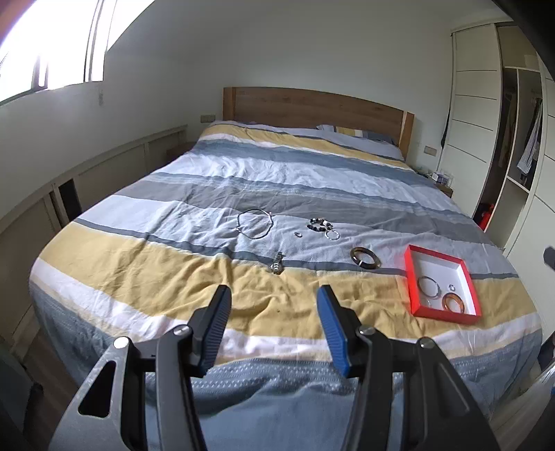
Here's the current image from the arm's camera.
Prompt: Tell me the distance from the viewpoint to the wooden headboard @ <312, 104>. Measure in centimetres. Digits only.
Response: 166.5

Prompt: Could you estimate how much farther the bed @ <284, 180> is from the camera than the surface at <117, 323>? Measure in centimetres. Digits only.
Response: 58.3

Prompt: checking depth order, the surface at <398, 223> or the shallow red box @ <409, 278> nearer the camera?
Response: shallow red box @ <409, 278>

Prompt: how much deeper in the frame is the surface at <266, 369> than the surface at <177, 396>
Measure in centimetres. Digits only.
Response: 20.2

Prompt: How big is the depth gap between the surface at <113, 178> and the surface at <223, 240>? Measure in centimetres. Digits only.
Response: 66.2

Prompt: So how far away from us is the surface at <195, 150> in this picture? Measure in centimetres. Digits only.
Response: 121.3

